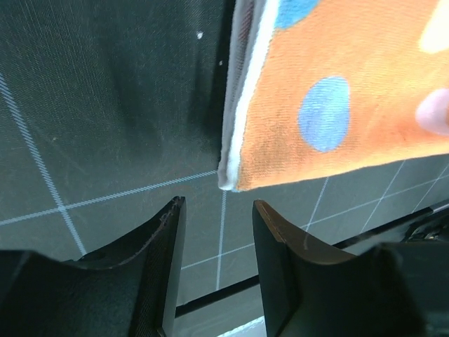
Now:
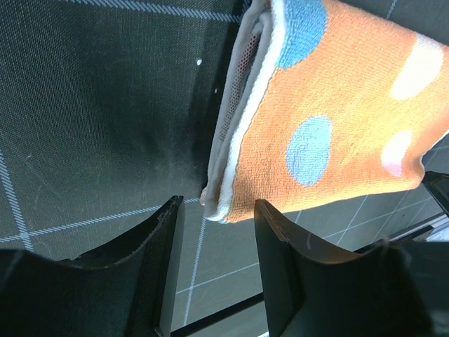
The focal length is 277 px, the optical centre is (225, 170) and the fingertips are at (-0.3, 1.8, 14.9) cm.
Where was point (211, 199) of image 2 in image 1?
[224, 170]
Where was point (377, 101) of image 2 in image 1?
[404, 56]
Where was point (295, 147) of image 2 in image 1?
[307, 111]
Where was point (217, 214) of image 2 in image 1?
[228, 182]
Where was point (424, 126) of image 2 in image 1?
out of view
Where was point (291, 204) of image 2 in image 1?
[306, 172]
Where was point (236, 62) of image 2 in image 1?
[237, 31]
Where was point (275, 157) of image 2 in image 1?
[286, 123]
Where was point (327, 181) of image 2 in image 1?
[349, 146]
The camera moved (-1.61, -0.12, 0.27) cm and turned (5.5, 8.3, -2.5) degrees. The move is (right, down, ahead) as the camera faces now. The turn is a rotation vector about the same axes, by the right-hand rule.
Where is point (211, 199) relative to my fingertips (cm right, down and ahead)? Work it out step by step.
Match in image 1: (224, 170)
Lens distortion: small
Corrected for the turn = (224, 170) rotated by (-5.5, -8.3, 2.5) degrees = (183, 196)
Parallax in x = 183 − 211 = -28 px
Pixels from centre = 183 − 225 = -42 px
Depth = (focal length × move right − pixels from centre × move ahead) ÷ parallax = (277 × (-1.61) − (-42) × 0.27) ÷ (-28) = (-445.97 − (-11.34)) ÷ (-28) = -434.63 ÷ (-28) = 15.5 cm
Right of the camera = (x − centre x) × depth ÷ focal length = (211 − 225) × 15.5 ÷ 277 = -0.8 cm
Down from the camera = (y − centre y) × depth ÷ focal length = (199 − 170) × 15.5 ÷ 277 = 1.6 cm
Offset = (right, down, depth) − fingertips = (-0.8, 1.6, 15.5) − (-0.3, 1.8, 14.9) = (-0.5, -0.2, 0.6) cm
Would closing now pinch that exact spot? yes
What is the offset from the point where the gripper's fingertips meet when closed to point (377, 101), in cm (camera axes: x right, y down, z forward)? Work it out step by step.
Match in image 1: (404, 56)
Lens distortion: small
Corrected for the turn = (404, 56) rotated by (-5.5, -8.3, 2.5) degrees = (351, 99)
Parallax in x = 351 − 377 = -26 px
Pixels from centre = 351 − 225 = 126 px
Depth = (focal length × move right − pixels from centre × move ahead) ÷ parallax = (277 × (-1.61) − 126 × 0.27) ÷ (-26) = (-445.97 − 34.02) ÷ (-26) = -479.99 ÷ (-26) = 18.5 cm
Right of the camera = (x − centre x) × depth ÷ focal length = (377 − 225) × 18.5 ÷ 277 = 10.2 cm
Down from the camera = (y − centre y) × depth ÷ focal length = (101 − 170) × 18.5 ÷ 277 = -4.6 cm
Offset = (right, down, depth) − fingertips = (10.2, -4.6, 18.5) − (-0.3, 1.8, 14.9) = (10.5, -6.4, 3.6) cm
Would closing now pinch that exact spot? no
